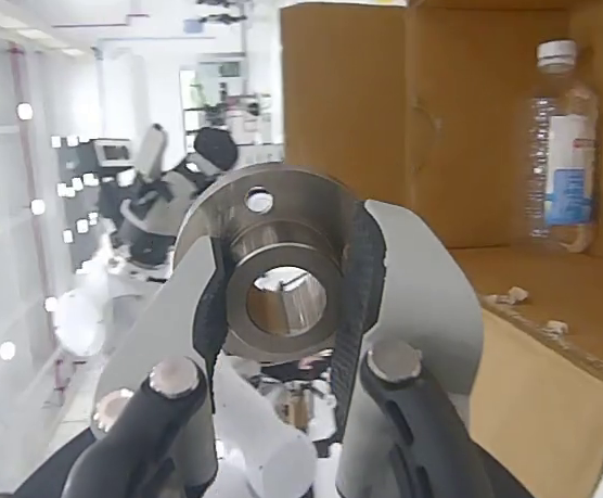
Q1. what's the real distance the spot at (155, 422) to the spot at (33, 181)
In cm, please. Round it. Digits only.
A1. 835

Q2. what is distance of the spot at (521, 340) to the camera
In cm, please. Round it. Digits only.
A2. 28

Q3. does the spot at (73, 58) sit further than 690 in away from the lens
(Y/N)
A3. N

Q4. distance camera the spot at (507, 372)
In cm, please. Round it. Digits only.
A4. 28

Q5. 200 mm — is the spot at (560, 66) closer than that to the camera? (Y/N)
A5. N

